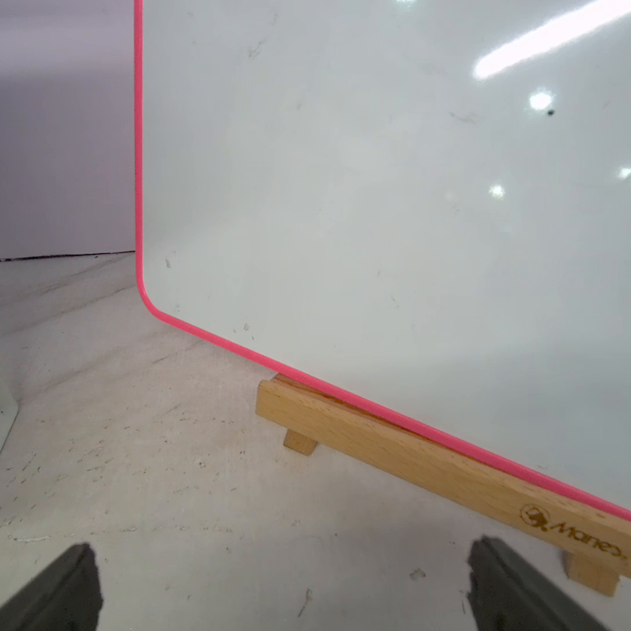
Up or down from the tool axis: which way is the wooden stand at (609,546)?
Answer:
Down
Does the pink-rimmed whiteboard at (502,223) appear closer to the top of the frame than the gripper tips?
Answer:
Yes
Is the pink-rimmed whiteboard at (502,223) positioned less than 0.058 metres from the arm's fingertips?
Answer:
No
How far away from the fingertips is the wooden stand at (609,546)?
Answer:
142 millimetres
